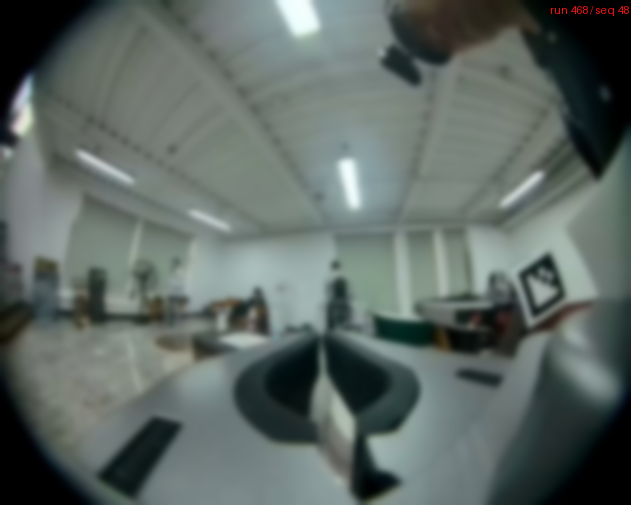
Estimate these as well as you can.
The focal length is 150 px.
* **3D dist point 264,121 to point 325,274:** 3.09 m
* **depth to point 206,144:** 1.41 m
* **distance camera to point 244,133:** 1.37 m
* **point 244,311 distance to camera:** 3.26 m
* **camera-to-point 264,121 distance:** 1.26 m
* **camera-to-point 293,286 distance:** 3.70 m
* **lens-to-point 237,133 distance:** 1.36 m
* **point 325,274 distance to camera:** 3.55 m
